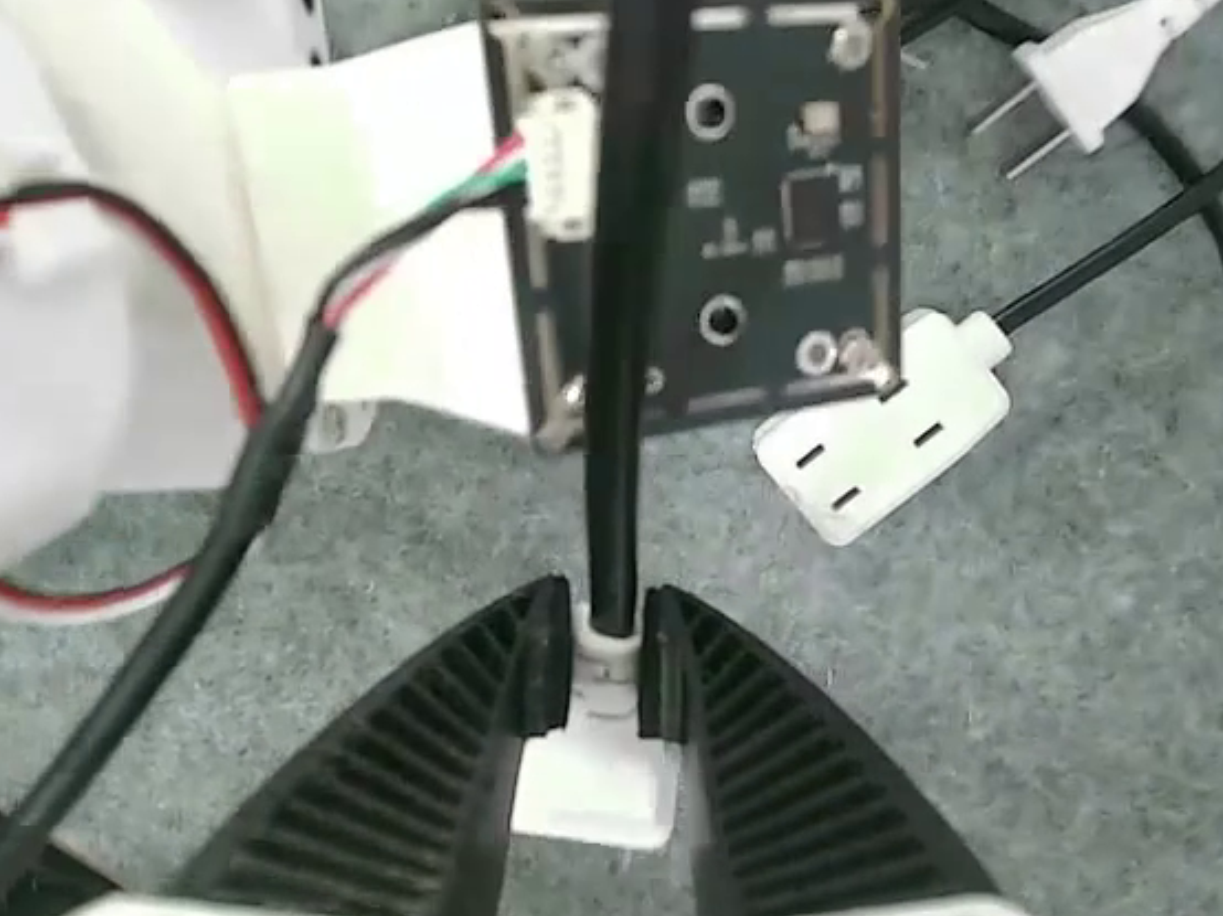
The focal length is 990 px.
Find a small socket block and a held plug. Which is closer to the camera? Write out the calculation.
Small socket block: at (886, 446), depth ~ 20.9 cm
Held plug: at (588, 786), depth ~ 13.1 cm
Comparison: 13.1 < 20.9
Closer to the camera: held plug
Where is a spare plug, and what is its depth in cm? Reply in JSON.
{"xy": [1100, 65], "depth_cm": 19.4}
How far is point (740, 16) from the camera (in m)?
0.088
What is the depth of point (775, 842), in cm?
8.7
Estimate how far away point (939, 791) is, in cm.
25.7
